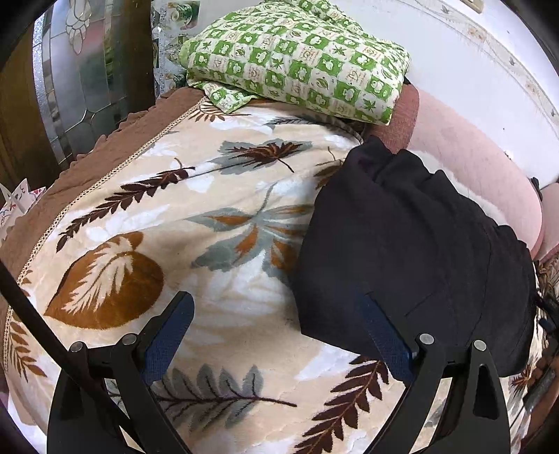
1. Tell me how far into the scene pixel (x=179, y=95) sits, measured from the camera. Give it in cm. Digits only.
39.9
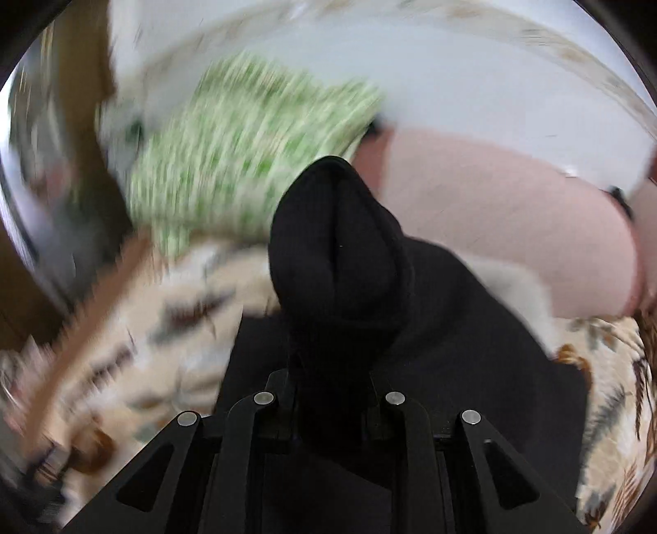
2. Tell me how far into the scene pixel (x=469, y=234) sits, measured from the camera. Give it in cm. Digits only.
34.3
